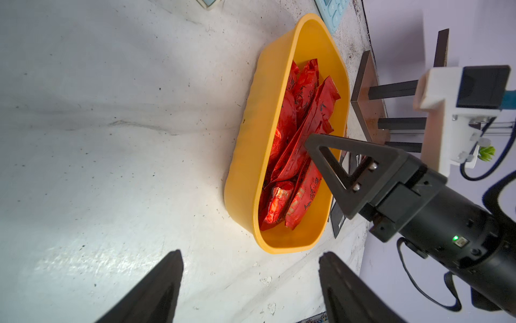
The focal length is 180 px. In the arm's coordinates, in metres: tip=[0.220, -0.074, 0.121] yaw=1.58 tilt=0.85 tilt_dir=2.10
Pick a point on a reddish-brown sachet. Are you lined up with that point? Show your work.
Reddish-brown sachet: pixel (305, 88)
Going straight down, the gripper lands at: (173, 209)
Error right in the image ≈ 0.165 m
Error up in the image ≈ 0.128 m
Image right, in the arm's axes = (cos(yaw), sin(yaw)) = (cos(1.58), sin(1.58)) = (-0.009, 1.000)
Image up, in the arm's axes = (-sin(yaw), cos(yaw)) = (-1.000, -0.009)
Move = error right × image right + error up × image up = 0.165 × (-0.009, 1.000) + 0.128 × (-1.000, -0.009) = (-0.129, 0.164) m
Goal = tip + move = (0.220, -0.074) + (-0.129, 0.164) = (0.091, 0.090) m
Length of the move = √((-0.129)² + 0.164²) = 0.209 m
Lined up (within 0.02 m)? 0.209 ≥ 0.02, so no
